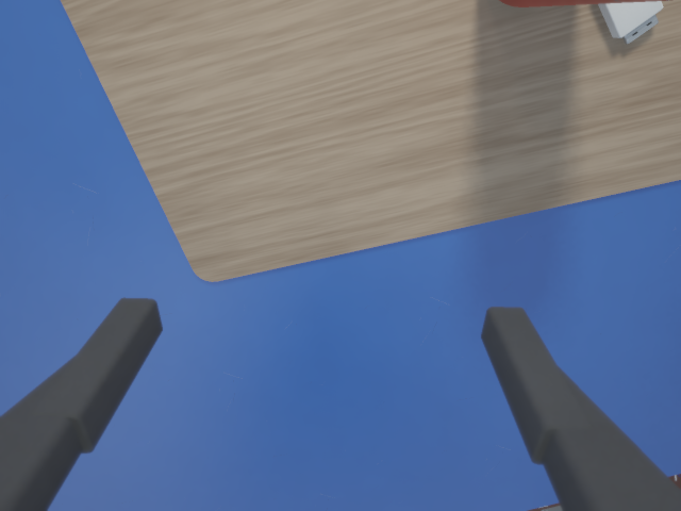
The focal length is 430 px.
Query: camera to the point at (331, 331) distance pls
Result: approx. 35.9 cm
Query: Find which of the point at (432, 338) and the point at (500, 504) lies farther from the camera.
Result: the point at (500, 504)
Query: the depth at the point at (475, 56)?
Result: approx. 25.5 cm
